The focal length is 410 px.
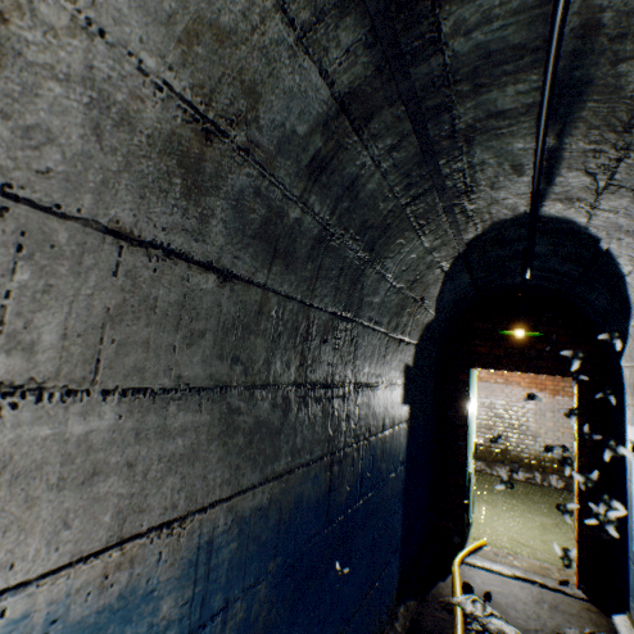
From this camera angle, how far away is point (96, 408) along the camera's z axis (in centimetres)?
83

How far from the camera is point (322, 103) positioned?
1.21 metres

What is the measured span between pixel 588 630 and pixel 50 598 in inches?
180

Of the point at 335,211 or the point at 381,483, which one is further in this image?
the point at 381,483

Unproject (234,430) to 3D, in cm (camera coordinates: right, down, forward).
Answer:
(-26, 35, 129)

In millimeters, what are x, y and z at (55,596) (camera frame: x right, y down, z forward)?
(-500, 530, 776)

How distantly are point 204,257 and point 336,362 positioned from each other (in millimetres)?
1130

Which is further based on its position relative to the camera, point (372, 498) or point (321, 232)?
point (372, 498)

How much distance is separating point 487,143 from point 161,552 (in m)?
1.94

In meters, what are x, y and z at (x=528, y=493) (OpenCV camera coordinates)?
(4.09, 3.42, 8.63)

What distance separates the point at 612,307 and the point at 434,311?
4.68ft

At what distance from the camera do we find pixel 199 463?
3.75 ft

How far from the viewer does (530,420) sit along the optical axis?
361 inches

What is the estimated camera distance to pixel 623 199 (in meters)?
2.15

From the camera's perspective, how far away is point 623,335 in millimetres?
3849

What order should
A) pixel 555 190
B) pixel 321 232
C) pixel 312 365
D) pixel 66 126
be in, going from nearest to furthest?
1. pixel 66 126
2. pixel 321 232
3. pixel 312 365
4. pixel 555 190

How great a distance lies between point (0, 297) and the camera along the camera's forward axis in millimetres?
641

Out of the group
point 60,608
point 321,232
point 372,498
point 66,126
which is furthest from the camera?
point 372,498

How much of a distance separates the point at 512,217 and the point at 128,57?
101 inches

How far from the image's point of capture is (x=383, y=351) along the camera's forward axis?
2822 mm

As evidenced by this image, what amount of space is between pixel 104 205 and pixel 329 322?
1262 mm

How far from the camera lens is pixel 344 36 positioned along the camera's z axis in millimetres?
1065

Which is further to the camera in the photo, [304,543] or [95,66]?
[304,543]
